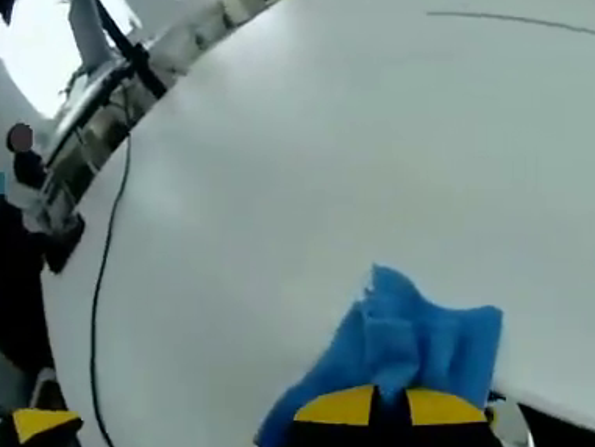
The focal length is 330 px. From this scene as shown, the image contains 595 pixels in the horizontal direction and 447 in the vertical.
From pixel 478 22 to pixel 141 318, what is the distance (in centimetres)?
41.7

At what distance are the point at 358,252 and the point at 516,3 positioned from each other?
36.0 centimetres

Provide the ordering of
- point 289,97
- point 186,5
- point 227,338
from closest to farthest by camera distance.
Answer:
point 227,338 → point 289,97 → point 186,5

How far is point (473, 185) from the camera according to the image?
161 mm

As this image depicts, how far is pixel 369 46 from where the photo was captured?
308 mm

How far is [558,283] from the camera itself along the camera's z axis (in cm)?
11.1

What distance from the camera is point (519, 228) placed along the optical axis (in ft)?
0.44

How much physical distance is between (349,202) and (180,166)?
0.22 m

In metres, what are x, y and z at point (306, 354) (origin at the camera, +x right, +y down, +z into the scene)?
(0.003, 0.064, 0.155)

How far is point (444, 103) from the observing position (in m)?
0.21

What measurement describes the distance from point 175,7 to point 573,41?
480.4 cm

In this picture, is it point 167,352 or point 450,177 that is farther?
point 167,352

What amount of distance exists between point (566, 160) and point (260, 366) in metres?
0.21

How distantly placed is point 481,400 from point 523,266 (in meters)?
0.07

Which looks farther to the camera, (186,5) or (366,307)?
(186,5)

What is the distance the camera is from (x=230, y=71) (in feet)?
1.48

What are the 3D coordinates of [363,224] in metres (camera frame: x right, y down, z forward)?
(0.037, 0.000, 0.182)

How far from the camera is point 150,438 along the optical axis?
17.2 centimetres

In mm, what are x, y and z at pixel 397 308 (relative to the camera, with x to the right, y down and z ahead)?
(37, 32, 116)

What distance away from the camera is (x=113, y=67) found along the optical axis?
56.4cm

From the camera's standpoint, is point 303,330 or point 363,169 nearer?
point 303,330

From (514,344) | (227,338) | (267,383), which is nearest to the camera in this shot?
(514,344)

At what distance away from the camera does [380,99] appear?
0.24 metres
